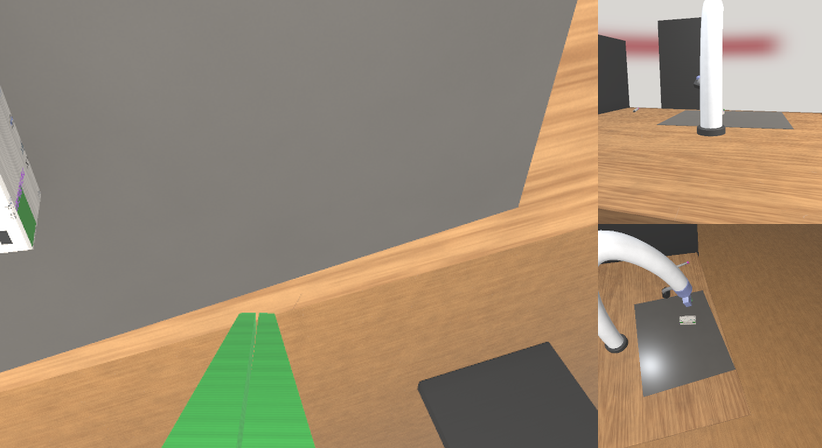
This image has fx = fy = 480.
**Give me the depth of pixel (265, 162). (Unit: millimetres)**
169 millimeters

**Give me the depth of pixel (15, 229). (Unit: millimetres)**
128 millimeters

**Give me the depth of pixel (25, 267). (Unit: millimetres)**
173 millimeters

**Give me the depth of pixel (377, 391). (Unit: millimetres)**
2088 millimeters

**Give me the depth of pixel (201, 126). (Unit: millimetres)**
151 millimeters

